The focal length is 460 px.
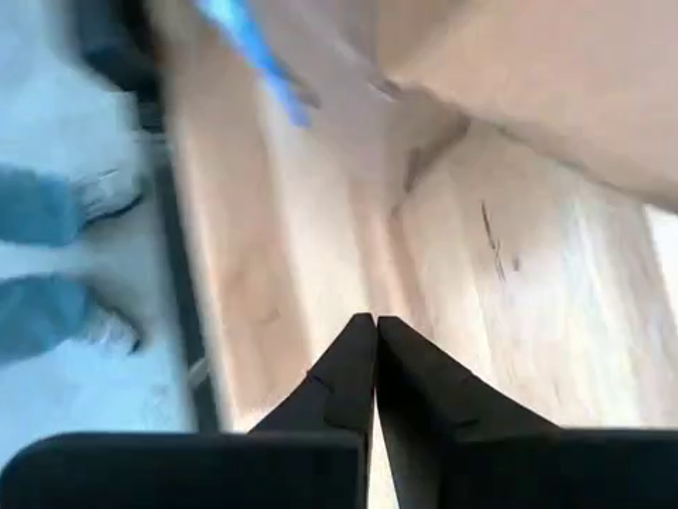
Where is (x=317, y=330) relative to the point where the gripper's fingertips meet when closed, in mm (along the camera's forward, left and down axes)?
(129, 20, 20)

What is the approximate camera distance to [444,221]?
0.772 feet

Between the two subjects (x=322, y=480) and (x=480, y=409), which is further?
(x=480, y=409)

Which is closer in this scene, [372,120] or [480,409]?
[480,409]

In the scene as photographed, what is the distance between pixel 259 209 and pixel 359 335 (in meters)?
0.17

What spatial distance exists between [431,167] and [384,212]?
0.03 meters

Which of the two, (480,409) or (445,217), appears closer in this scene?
(480,409)

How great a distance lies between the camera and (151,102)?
25.2cm

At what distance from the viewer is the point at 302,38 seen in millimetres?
247

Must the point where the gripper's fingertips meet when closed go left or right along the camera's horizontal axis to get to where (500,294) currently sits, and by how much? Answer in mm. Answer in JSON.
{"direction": "right", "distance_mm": 72}

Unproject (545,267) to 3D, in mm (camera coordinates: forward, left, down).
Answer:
(228, -103, 7)

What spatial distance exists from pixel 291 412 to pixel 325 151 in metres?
0.20

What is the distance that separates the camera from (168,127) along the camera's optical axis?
25.4cm

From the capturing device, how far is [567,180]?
230mm

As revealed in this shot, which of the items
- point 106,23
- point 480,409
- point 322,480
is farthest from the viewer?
point 106,23

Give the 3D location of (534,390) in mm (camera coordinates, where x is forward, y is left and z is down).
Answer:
(225, -96, 67)

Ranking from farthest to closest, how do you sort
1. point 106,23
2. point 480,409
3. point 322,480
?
point 106,23
point 480,409
point 322,480

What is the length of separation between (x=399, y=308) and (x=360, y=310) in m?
0.02

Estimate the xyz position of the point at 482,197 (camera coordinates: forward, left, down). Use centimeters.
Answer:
(23.4, -7.3, -2.9)

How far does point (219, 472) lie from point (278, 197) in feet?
0.71

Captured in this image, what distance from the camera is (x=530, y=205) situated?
23.1 cm

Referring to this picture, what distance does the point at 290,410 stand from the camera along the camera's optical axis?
6.3 centimetres

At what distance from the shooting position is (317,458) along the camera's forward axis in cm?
3.5

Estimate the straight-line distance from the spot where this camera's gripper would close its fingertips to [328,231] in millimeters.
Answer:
136

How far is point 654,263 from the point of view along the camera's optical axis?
22.3cm

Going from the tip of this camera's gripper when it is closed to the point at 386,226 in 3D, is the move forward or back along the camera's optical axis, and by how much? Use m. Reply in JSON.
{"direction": "forward", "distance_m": 0.129}

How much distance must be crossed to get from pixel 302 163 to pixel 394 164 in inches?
1.91
